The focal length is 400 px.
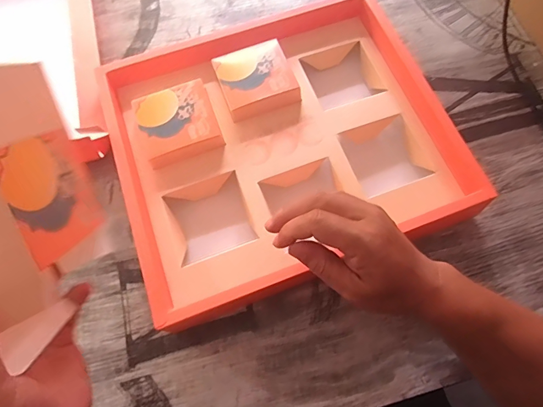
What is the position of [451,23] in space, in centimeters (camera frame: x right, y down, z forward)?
(25.8, -25.7, 56.0)

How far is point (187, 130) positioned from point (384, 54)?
0.868ft

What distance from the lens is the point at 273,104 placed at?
0.472 meters

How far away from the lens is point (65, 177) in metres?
0.322

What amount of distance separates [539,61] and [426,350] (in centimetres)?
42.2

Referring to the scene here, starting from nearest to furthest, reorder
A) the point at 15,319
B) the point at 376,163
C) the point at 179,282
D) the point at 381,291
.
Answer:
1. the point at 15,319
2. the point at 381,291
3. the point at 179,282
4. the point at 376,163

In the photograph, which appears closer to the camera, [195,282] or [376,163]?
[195,282]

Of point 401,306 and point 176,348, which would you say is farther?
point 176,348

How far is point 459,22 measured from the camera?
0.556 m

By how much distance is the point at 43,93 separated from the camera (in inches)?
12.59

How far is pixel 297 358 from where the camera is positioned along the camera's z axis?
1.367ft

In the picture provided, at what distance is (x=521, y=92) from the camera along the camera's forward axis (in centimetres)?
51.0

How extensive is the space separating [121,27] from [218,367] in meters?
0.488

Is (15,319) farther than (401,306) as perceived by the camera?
No

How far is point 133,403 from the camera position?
1.350 feet

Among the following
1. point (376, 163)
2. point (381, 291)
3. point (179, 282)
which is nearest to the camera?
point (381, 291)

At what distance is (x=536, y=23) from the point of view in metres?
0.523

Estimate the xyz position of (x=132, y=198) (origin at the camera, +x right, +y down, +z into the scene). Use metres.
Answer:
(-0.145, -0.005, 0.435)

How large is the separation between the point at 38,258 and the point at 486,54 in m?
0.575

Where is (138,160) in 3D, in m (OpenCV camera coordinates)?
(-0.148, -0.049, 0.467)

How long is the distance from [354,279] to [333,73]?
1.073ft

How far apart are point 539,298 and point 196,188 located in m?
0.396

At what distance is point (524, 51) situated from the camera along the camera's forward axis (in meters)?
0.533
